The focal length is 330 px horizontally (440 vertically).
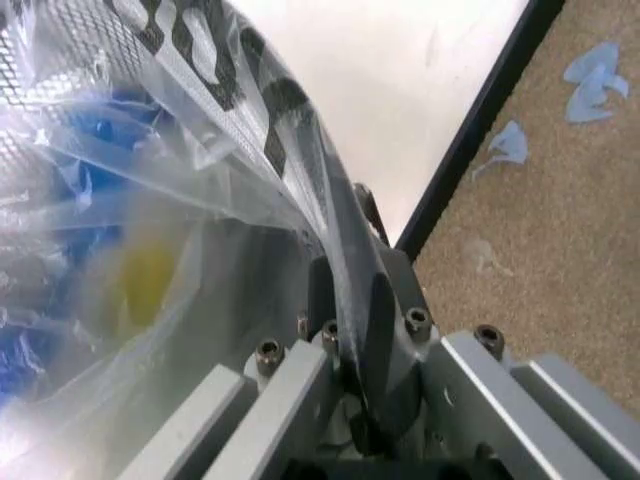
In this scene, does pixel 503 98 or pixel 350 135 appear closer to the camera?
pixel 350 135

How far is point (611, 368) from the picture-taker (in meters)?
0.330

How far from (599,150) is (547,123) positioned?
6.4cm

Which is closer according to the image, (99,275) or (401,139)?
(99,275)

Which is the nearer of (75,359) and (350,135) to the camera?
(75,359)

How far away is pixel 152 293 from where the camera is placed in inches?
7.97

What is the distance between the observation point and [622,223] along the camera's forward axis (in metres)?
0.346

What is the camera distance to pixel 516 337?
0.398m

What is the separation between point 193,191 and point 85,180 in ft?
0.194

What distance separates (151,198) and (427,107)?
347mm

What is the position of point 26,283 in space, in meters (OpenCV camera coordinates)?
(-0.168, 0.018, 0.186)

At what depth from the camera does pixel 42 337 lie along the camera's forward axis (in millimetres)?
190

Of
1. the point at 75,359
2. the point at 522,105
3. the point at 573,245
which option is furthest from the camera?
the point at 522,105

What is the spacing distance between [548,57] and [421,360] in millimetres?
489

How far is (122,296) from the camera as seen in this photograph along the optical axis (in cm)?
20.2

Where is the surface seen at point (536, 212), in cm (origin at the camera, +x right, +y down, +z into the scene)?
(27.7, -2.7, 40.8)

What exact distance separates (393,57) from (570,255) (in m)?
0.268

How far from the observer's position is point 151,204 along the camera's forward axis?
19.4 centimetres

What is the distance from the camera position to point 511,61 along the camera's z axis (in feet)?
1.435

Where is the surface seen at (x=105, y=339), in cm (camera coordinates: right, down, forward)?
(-13.3, 4.6, 20.3)

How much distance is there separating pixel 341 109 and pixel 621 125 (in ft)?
1.032

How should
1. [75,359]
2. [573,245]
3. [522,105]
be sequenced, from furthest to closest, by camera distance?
[522,105] → [573,245] → [75,359]

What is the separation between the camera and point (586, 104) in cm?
38.9
